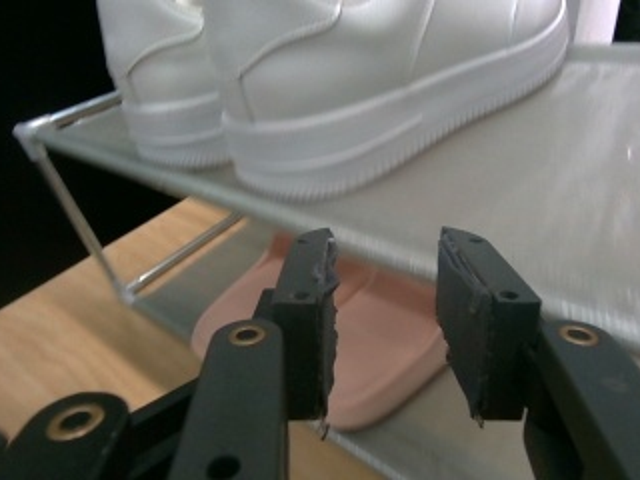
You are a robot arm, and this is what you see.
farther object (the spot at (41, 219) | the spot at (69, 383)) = the spot at (41, 219)
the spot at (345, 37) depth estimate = 17.7 centimeters
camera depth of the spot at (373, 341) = 31.9 centimeters
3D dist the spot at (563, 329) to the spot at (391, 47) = 15.5 centimeters
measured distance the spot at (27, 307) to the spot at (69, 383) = 15.1 centimeters
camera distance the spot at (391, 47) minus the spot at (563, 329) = 11.8 centimeters
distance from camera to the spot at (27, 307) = 49.1 centimeters
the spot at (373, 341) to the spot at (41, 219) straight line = 96.5 centimeters
